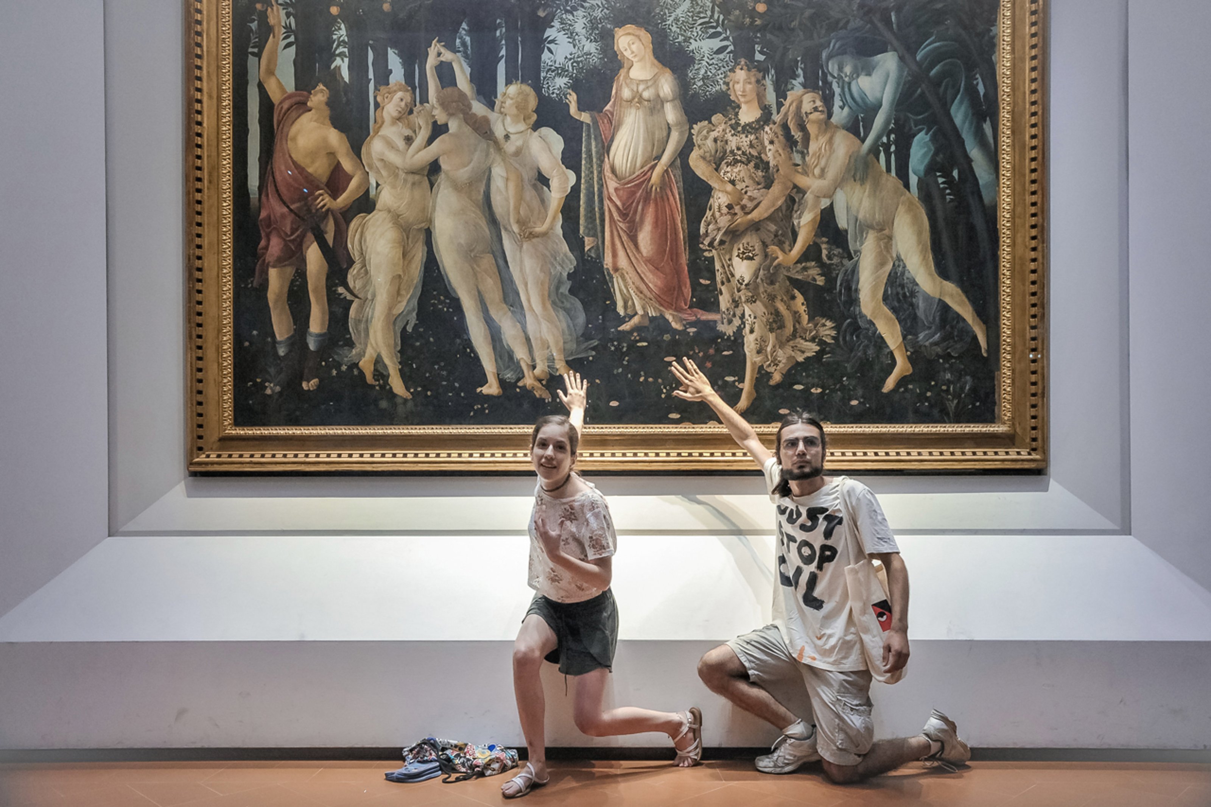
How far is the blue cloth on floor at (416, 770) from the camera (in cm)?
337.5
